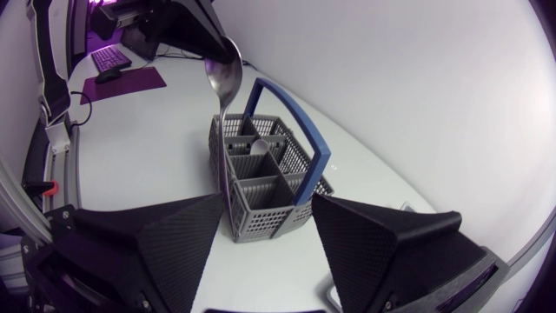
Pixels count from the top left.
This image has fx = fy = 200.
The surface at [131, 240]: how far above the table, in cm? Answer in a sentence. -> Its height is 27.0 cm.
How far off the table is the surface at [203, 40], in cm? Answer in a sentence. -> Its height is 28.8 cm.
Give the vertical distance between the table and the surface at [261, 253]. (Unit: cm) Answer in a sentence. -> Its height is 0.0 cm.
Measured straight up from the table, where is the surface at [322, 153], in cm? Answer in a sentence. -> It's 20.6 cm up.
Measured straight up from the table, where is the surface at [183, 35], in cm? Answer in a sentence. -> Its height is 28.9 cm.
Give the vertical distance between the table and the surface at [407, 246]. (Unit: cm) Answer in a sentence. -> It's 28.8 cm up.
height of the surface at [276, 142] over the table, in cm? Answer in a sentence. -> It's 9.5 cm up.
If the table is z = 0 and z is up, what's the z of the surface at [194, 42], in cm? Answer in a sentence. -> It's 28.5 cm up.
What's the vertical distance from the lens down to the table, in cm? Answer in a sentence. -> It's 32.0 cm up.
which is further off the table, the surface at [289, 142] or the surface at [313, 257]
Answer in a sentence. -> The surface at [289, 142] is higher.
